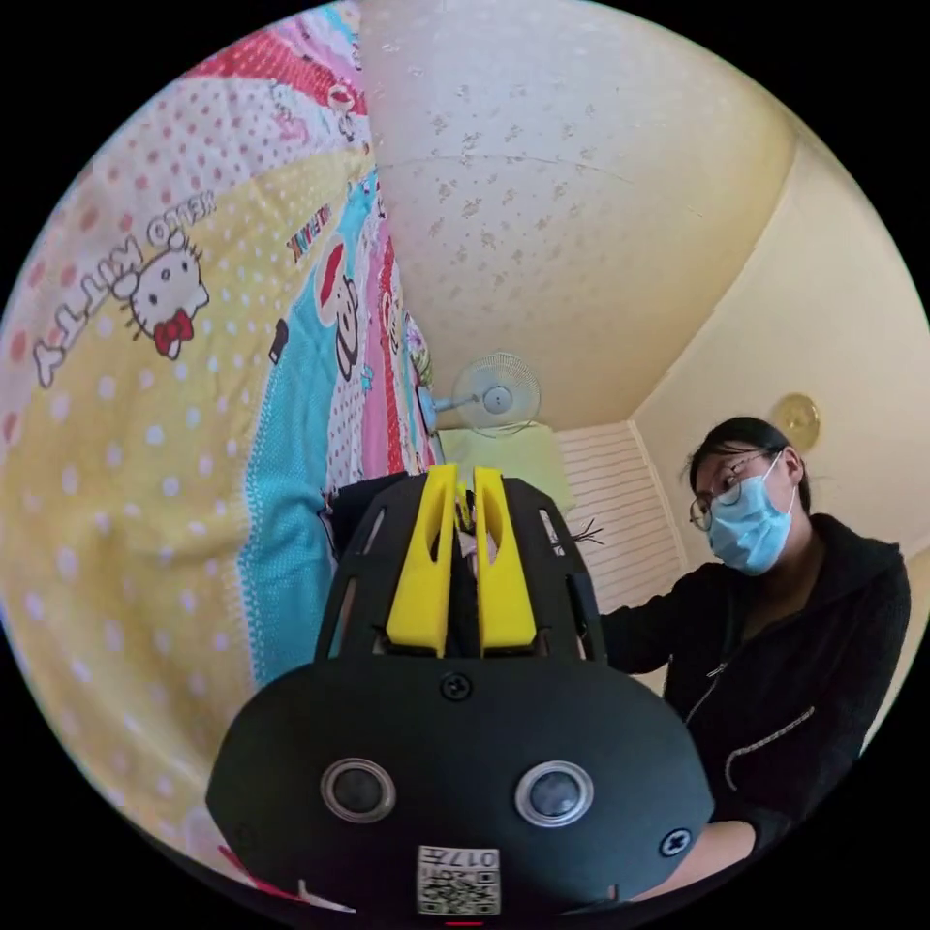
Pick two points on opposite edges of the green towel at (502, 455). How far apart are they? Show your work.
Actual size ≈ 125.7 cm
Edge pixels: (440, 439), (563, 472)
Size in the image = sqrt((563 - 440)^2 + (472 - 439)^2) = 127 px
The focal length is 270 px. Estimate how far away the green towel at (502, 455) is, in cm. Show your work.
Depth = focal length * actual size / size in the image = 270 * 125.7 / 127 = 267.2 cm
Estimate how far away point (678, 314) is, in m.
1.543
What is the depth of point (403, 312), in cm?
116.4
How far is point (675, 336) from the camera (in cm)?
178.7
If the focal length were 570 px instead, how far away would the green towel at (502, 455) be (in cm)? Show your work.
Depth = focal length * actual size / size in the image = 570 * 125.7 / 127 = 564.2 cm
